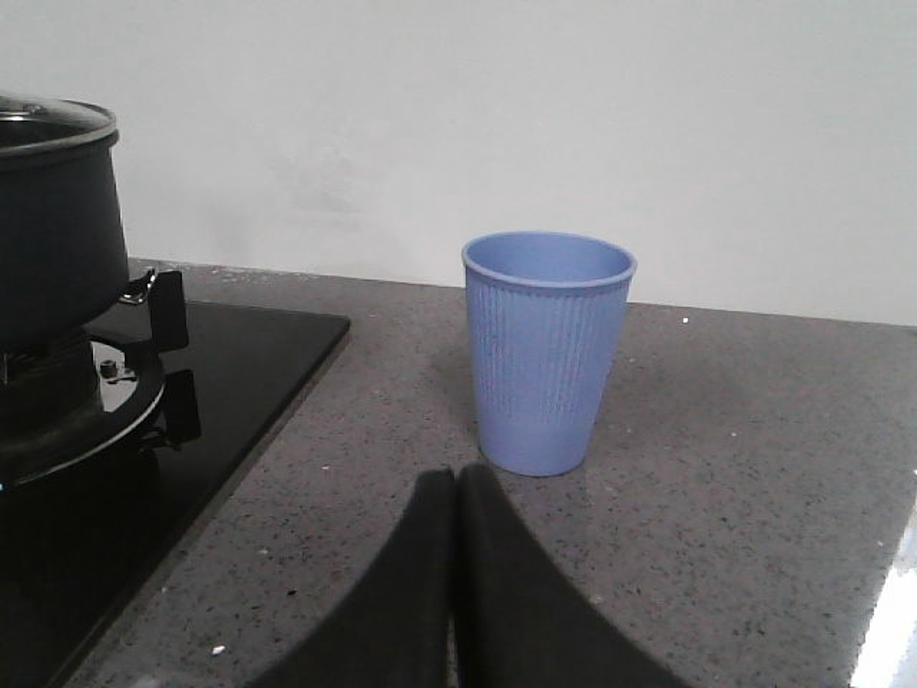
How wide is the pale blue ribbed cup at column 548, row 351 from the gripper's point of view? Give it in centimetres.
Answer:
6.7 centimetres.
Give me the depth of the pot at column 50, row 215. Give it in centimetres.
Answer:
30.5 centimetres.
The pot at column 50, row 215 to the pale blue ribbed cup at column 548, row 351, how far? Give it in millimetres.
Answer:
222 millimetres.
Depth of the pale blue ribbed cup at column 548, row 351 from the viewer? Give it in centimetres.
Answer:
30.6 centimetres.
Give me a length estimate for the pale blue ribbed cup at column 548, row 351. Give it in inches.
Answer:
4.8 inches.
